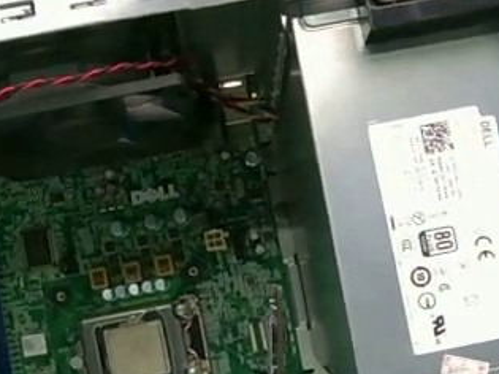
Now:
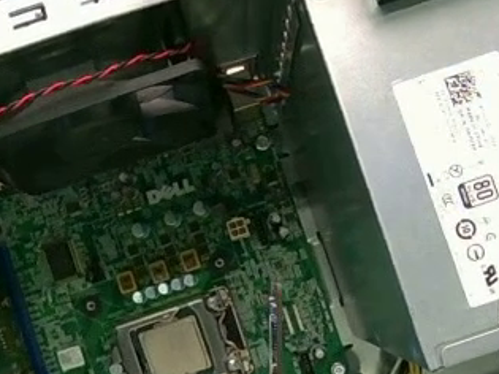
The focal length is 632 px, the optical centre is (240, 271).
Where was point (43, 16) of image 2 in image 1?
[31, 13]
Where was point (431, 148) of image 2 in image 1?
[398, 192]
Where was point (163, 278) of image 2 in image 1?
[135, 279]
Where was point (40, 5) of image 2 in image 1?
[30, 2]
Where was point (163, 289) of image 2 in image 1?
[134, 290]
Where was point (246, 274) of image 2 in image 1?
[217, 286]
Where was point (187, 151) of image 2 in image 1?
[177, 157]
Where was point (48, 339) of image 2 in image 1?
[14, 323]
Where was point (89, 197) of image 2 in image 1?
[74, 189]
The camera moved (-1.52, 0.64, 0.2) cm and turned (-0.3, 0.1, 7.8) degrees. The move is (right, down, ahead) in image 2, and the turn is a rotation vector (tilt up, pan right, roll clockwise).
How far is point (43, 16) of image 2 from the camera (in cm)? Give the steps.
In image 1: (31, 13)
Lens distortion: small
Without the rotation = (31, 13) rotated by (0.3, -0.1, -7.8) degrees = (-4, 40)
Shift in x = -4 - 43 = -47 px
Pixels from centre = -4 - 240 = -244 px
Depth = (focal length * move right - pixels from centre * move ahead) / shift = (632 * (-1.52) - (-244) * 0.2) / (-47) = (-960.64 - (-48.8)) / (-47) = -911.84 / (-47) = 19.4 cm
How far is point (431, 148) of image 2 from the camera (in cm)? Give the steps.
In image 1: (398, 192)
Lens distortion: small
Without the rotation = (398, 192) rotated by (0.3, -0.1, -7.8) degrees = (385, 168)
Shift in x = 385 - 431 = -46 px
Pixels from centre = 385 - 240 = 145 px
Depth = (focal length * move right - pixels from centre * move ahead) / shift = (632 * (-1.52) - 145 * 0.2) / (-46) = (-960.64 - 29) / (-46) = -989.64 / (-46) = 21.5 cm
